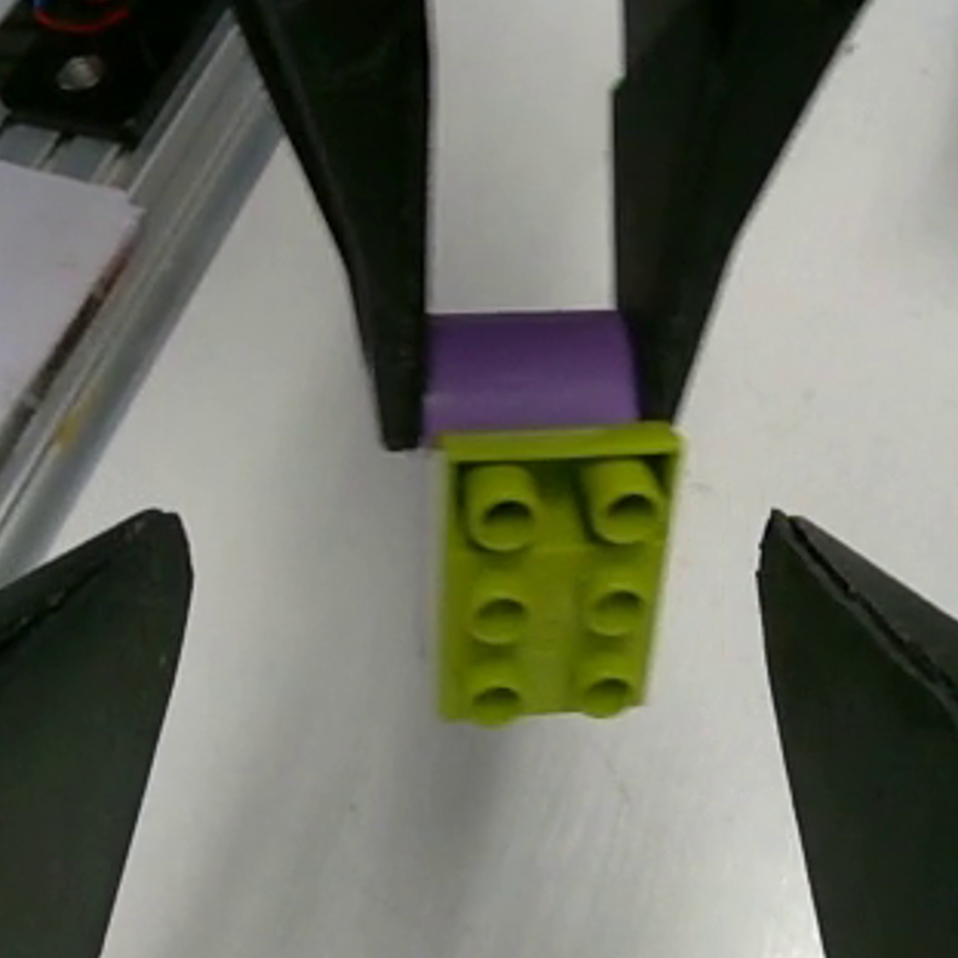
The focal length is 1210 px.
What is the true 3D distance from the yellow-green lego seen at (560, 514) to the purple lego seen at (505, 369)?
About 1.0 inches apart.

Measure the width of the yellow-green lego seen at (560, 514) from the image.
Roughly 1.2 inches.

